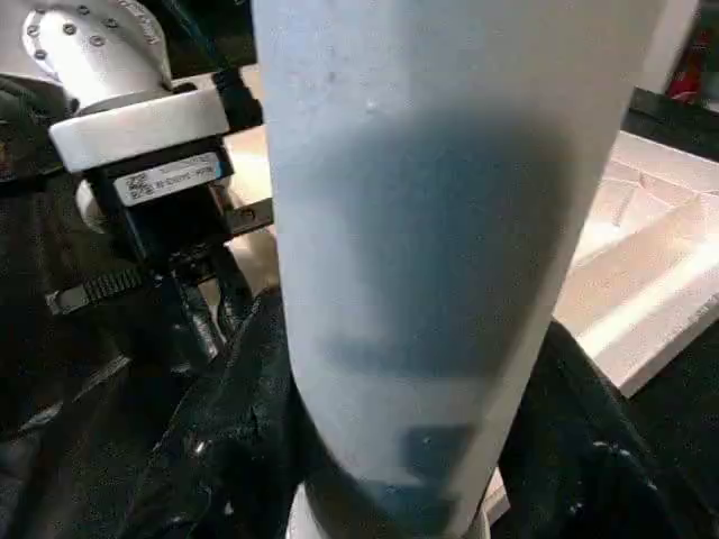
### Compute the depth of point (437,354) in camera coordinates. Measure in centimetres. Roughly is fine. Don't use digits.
six centimetres

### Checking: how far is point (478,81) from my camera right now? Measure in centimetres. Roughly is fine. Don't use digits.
four centimetres

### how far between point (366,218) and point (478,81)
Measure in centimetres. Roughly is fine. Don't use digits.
two centimetres

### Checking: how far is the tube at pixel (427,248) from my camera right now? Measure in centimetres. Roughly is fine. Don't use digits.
five centimetres

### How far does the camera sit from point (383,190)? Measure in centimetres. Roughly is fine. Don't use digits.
five centimetres

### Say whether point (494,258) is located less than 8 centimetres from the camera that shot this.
yes

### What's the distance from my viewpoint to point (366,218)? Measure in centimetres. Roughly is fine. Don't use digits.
five centimetres

